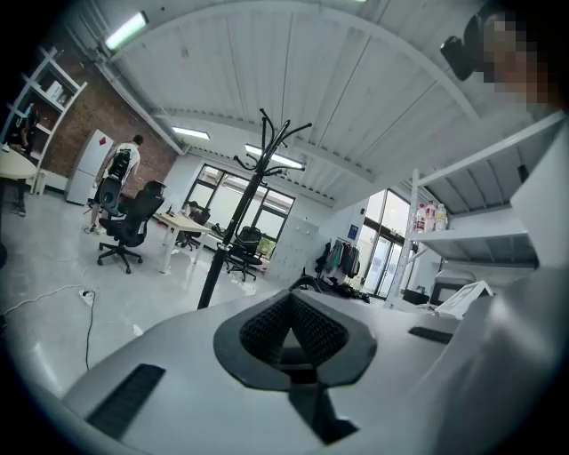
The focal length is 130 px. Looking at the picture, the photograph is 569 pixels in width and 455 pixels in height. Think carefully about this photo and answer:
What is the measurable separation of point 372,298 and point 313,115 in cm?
519.5

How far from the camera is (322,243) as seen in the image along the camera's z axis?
149.07 inches

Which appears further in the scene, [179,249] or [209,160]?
[209,160]

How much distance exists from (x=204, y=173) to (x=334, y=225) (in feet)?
14.838

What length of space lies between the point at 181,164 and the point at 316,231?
15.700ft

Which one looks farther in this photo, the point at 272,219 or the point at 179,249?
the point at 272,219

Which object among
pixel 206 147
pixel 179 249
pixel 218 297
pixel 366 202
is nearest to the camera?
pixel 218 297

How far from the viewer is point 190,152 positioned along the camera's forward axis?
3576 mm

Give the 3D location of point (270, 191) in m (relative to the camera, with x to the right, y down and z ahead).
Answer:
(-0.492, -1.018, 3.962)

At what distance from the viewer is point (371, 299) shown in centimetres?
359.7

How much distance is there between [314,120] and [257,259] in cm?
278.8

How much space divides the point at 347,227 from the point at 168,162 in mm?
6076

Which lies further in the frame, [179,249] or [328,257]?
[328,257]

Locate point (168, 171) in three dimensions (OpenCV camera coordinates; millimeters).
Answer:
(-3942, -1771, 3418)

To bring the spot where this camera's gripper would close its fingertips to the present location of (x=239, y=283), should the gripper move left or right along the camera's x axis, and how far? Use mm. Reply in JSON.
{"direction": "left", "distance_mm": 891}

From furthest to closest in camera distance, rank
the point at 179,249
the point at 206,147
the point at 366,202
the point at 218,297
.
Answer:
the point at 366,202 > the point at 206,147 > the point at 179,249 > the point at 218,297

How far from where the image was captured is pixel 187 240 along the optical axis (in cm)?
274.1

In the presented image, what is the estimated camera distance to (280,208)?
3943 millimetres

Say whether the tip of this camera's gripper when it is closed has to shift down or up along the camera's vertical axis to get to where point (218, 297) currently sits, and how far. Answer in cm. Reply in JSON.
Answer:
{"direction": "down", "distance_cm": 94.9}

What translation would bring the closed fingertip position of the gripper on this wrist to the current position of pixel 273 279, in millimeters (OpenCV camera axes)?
(-347, 1307, 3073)

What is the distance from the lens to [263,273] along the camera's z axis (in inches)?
130.36

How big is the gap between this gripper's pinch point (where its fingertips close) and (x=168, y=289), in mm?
1926

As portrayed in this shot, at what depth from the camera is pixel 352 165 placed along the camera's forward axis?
7.001ft

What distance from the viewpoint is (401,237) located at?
4082 millimetres

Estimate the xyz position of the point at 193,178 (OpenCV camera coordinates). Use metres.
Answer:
(-2.971, -1.492, 3.620)

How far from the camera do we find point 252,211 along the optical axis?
3.921 metres

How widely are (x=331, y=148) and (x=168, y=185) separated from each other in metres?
4.865
